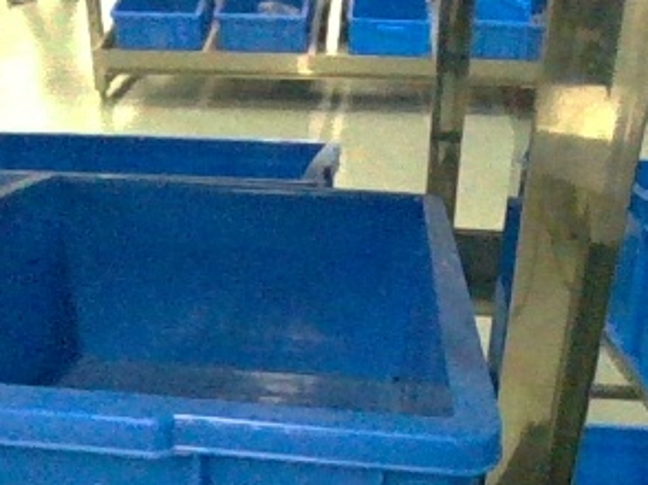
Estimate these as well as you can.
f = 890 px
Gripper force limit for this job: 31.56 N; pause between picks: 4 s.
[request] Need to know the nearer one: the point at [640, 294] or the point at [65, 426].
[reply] The point at [65, 426]
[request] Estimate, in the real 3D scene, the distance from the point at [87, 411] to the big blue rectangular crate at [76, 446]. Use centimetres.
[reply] 1.3 centimetres
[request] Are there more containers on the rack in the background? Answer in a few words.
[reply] Yes, there are several.
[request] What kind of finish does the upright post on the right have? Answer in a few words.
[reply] Shiny and metallic
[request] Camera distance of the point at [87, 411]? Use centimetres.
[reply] 31.1 centimetres
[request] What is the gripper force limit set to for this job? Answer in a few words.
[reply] 31.56 N
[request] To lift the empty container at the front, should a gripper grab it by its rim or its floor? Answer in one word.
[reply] Rim
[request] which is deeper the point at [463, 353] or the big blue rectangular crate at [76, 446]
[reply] The point at [463, 353]
